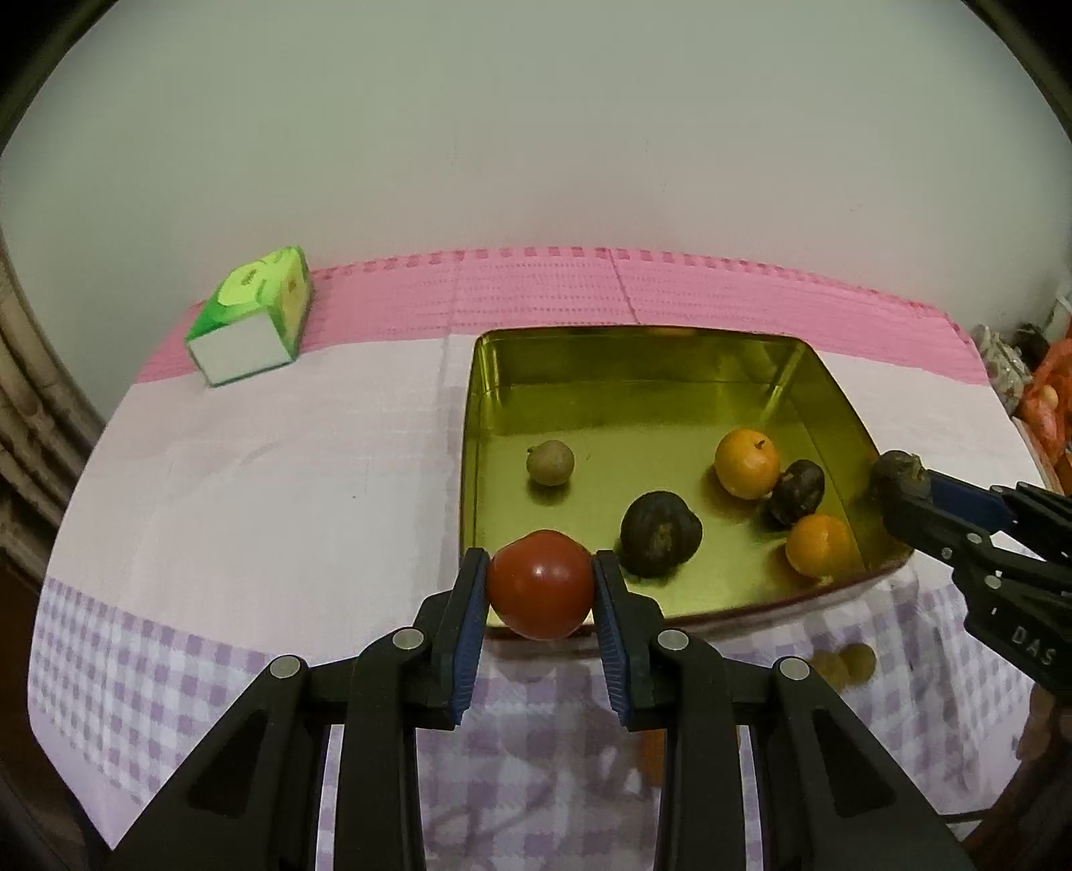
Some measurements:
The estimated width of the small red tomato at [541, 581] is 0.03 meters.
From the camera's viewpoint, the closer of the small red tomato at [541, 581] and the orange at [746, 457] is the small red tomato.
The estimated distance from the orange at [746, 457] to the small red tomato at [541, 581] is 0.16 meters.
